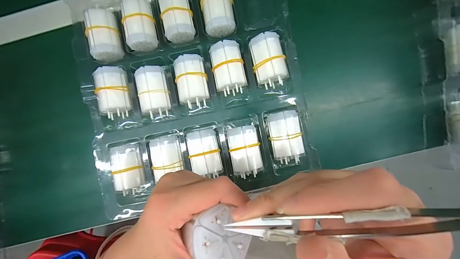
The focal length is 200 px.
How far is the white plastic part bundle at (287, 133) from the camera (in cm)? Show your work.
Endpoints: (279, 111), (287, 164)
Actual size ≈ 7.0 cm
Size in pixels = √((287 - 279)² + (164 - 111)²) = 54 px
Distance from the camera = focal length × actual size / size in pixels = 200 × 7.0 / 54 = 25.9 cm
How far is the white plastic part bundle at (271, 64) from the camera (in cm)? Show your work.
Endpoints: (263, 32), (274, 89)
Actual size ≈ 7.6 cm
Size in pixels = √((274 - 263)² + (89 - 32)²) = 58 px
Distance from the camera = focal length × actual size / size in pixels = 200 × 7.6 / 58 = 26.2 cm
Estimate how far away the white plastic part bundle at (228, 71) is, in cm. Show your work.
Endpoints: (224, 39), (234, 96)
Actual size ≈ 7.6 cm
Size in pixels = √((234 - 224)² + (96 - 39)²) = 58 px
Distance from the camera = focal length × actual size / size in pixels = 200 × 7.6 / 58 = 26.2 cm
